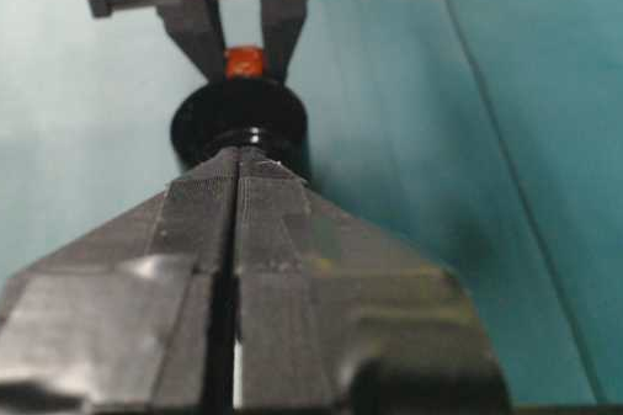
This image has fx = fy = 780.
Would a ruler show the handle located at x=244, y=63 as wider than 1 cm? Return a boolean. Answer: true
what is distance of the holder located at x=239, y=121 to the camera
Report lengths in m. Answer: 0.434 m
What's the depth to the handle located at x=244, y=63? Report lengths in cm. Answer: 42.5 cm
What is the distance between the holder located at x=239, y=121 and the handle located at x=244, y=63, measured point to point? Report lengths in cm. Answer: 3.3 cm
